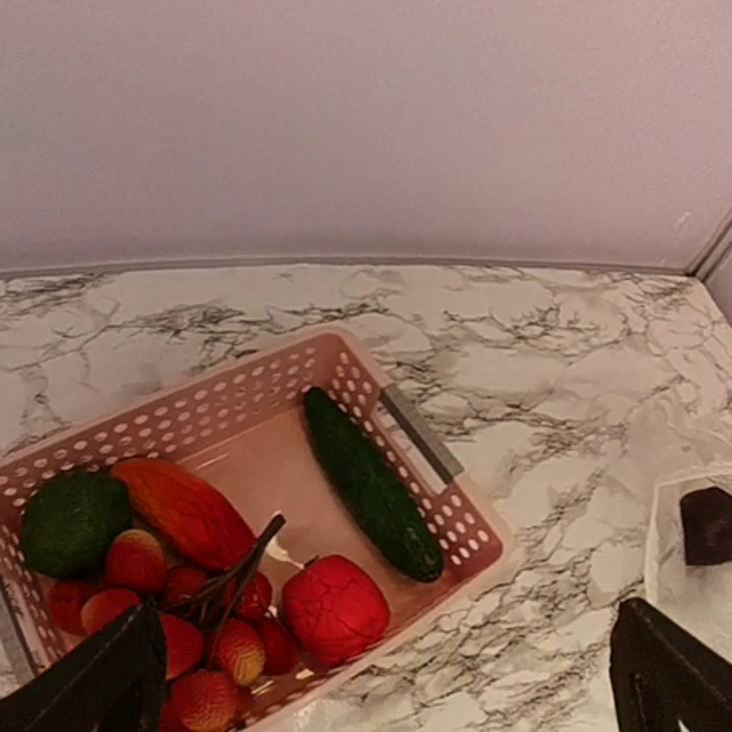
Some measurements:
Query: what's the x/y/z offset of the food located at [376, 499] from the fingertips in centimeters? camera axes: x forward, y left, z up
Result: (27.5, 0.4, -4.4)
